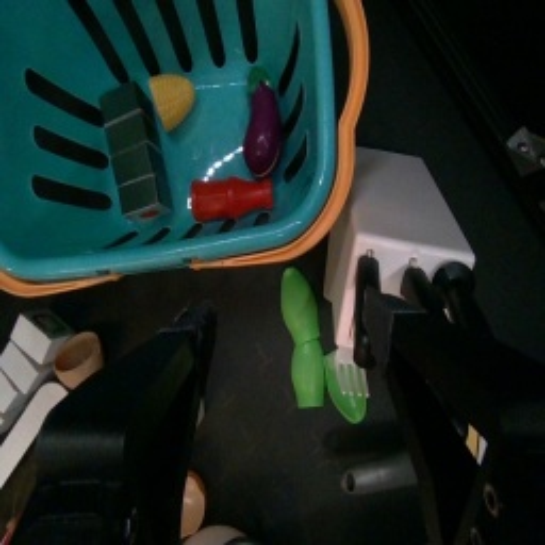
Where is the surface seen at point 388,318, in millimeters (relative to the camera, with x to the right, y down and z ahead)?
(42, 13, 122)

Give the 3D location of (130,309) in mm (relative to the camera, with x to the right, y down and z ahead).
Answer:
(-148, 30, 344)

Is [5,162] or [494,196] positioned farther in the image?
[494,196]

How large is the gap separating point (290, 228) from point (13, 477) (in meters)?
0.323

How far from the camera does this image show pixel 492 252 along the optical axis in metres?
0.326

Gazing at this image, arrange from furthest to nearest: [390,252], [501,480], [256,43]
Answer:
[256,43], [390,252], [501,480]

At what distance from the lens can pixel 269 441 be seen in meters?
0.334

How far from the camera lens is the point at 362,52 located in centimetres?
21.0

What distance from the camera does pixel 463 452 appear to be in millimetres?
104

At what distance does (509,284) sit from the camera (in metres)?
0.325

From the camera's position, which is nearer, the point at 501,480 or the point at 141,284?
the point at 501,480

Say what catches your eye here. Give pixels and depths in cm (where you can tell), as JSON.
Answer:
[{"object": "teal basket", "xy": [320, 203], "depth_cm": 20.6}, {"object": "white knife block", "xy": [405, 224], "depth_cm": 21.2}, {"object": "dark handles", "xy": [367, 282]}, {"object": "green pod", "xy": [305, 341], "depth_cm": 32.4}]

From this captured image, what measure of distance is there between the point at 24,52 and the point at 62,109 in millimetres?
42

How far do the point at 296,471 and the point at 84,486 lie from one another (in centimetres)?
29.2

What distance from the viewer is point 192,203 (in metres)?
0.311

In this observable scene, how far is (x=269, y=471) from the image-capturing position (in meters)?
0.332

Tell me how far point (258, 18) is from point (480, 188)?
245 millimetres

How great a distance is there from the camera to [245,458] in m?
0.334
